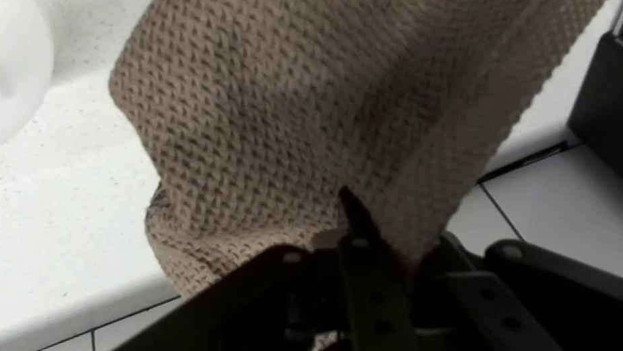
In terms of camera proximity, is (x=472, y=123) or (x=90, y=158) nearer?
(x=472, y=123)

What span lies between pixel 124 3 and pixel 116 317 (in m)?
0.492

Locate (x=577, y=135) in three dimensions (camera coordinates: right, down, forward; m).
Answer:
(0.340, -0.051, 0.655)

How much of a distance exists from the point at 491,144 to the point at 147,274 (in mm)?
574

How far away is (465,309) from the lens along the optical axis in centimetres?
9.8

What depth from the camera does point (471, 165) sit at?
125 mm

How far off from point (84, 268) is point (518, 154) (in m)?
0.577

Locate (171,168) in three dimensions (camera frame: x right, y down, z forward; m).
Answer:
(-0.049, -0.003, 0.168)

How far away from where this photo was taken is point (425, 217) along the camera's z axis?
0.125 metres

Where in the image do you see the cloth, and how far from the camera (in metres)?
(275, 86), 0.160 metres

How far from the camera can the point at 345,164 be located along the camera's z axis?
161 mm

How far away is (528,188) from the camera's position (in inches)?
27.16

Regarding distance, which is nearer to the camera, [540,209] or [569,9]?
[569,9]

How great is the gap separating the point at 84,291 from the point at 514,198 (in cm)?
57.9

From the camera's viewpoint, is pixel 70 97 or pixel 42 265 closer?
pixel 70 97

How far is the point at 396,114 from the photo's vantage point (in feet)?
0.520

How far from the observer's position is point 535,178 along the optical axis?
0.695 meters

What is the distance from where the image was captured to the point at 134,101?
164 millimetres
